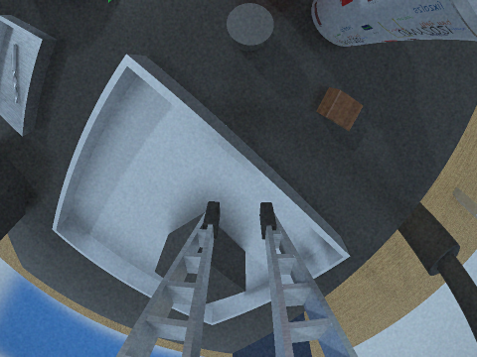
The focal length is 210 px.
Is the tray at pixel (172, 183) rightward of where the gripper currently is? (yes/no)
No.
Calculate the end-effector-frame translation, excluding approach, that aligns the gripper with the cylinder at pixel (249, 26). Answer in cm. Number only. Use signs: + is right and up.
(0.6, 11.0)
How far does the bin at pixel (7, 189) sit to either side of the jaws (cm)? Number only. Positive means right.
-32.1
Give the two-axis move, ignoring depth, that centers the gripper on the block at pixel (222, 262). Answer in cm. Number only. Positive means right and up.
(-1.8, -8.2)
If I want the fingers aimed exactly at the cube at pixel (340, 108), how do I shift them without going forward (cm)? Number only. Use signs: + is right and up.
(7.6, 5.8)
